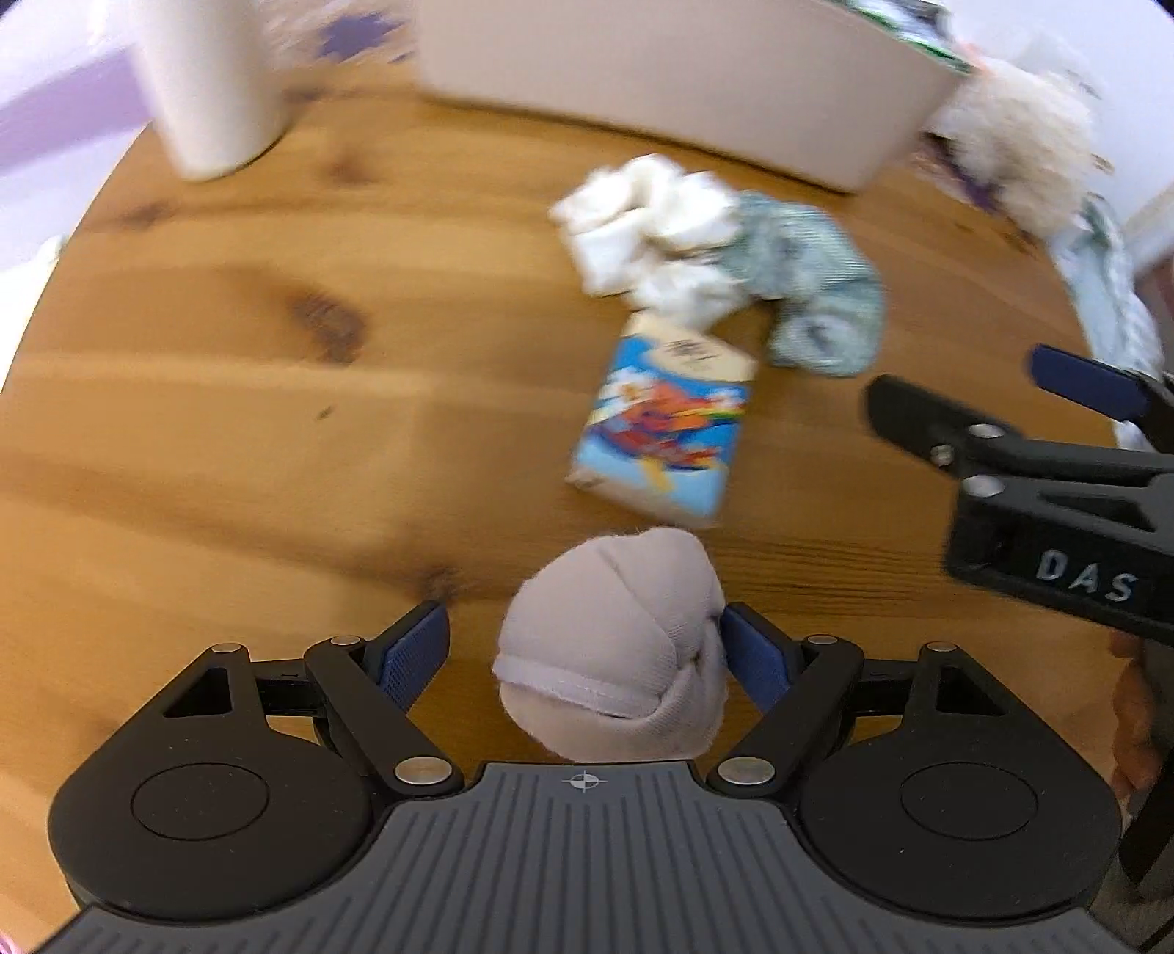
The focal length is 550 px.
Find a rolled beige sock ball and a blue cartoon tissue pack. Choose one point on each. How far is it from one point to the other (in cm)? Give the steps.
Rolled beige sock ball: pixel (613, 631), depth ≈ 11.4 cm
Blue cartoon tissue pack: pixel (660, 432), depth ≈ 16.6 cm
Difference across the image ≈ 5.1 cm
Depth difference = 16.6 - 11.4 = 5.2 cm
Distance = sqrt(difference across the image^2 + depth difference^2) = sqrt(5.1^2 + 5.2^2) = 7.3 cm
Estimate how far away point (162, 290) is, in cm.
15.8
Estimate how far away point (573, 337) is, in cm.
19.3
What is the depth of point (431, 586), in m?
0.166
